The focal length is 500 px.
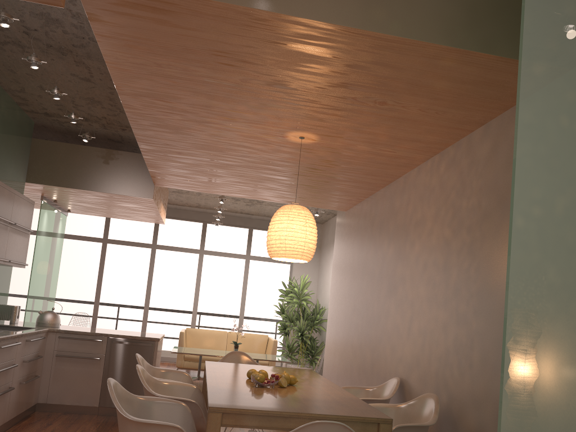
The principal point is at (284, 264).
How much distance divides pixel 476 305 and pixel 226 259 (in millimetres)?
8044

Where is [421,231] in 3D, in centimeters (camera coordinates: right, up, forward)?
(120, 29, 434)

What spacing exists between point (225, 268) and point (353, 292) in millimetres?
5302

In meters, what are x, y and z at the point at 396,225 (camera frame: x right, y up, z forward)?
(1.12, 0.39, 4.95)

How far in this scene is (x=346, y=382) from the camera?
596 cm

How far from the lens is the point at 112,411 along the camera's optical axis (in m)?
5.52

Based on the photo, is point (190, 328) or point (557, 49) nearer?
point (557, 49)

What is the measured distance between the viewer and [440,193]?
13.3 ft

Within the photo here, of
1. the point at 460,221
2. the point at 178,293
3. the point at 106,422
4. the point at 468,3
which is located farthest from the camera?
the point at 178,293

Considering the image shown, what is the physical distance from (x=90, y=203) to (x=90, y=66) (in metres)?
3.02

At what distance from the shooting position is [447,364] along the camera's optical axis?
11.9 feet

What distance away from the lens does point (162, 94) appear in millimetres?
3545

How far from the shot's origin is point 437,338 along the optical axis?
12.6 ft

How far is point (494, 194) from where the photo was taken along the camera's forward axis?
3.29 metres

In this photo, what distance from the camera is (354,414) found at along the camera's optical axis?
2.80 m

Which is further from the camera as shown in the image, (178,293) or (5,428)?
(178,293)

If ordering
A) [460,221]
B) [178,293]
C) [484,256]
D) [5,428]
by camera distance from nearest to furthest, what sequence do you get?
[484,256] < [460,221] < [5,428] < [178,293]

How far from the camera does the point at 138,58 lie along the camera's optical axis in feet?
9.96

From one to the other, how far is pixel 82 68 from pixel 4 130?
57.9 inches

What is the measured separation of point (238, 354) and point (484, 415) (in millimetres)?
2895

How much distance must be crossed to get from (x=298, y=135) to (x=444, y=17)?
5.52 feet

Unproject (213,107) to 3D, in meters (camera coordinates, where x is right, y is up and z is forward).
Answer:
(-0.52, 1.16, 3.68)
